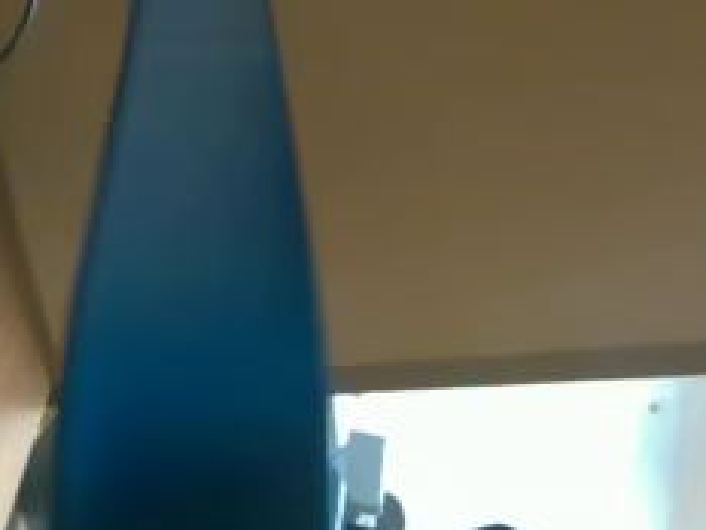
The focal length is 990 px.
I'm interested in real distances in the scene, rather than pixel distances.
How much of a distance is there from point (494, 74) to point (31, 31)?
16.35 inches

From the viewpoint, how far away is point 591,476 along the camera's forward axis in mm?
3235

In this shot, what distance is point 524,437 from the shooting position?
3162 mm

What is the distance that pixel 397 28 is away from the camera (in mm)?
871

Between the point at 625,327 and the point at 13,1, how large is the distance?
26.28 inches

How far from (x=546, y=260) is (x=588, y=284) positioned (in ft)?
0.169

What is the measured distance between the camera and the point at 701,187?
0.948 meters

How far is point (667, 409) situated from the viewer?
3.120 metres

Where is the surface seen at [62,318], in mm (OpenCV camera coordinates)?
(-308, 56, 1014)

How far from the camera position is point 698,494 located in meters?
3.261

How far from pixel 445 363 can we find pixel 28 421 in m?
0.429

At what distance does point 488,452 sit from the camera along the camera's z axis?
3190mm

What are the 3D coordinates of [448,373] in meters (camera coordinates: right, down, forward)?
(0.095, 0.113, 1.053)

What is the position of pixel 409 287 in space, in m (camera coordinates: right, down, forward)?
(0.052, 0.023, 1.008)

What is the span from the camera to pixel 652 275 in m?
1.000

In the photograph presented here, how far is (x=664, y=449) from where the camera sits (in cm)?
318.4
